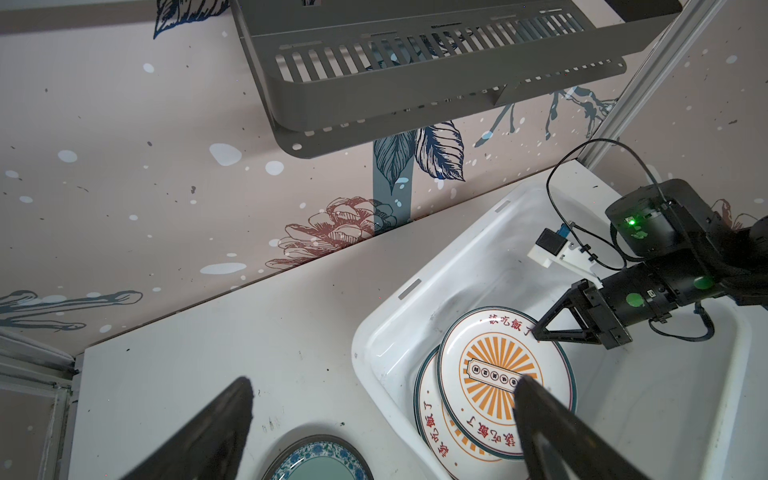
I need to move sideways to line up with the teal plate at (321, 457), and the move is 77 millimeters to the left.
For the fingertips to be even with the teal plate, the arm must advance 132 millimeters.
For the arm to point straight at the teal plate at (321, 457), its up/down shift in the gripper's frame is 312 millimeters down.
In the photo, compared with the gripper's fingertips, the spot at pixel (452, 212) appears higher.
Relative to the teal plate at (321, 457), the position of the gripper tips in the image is higher.
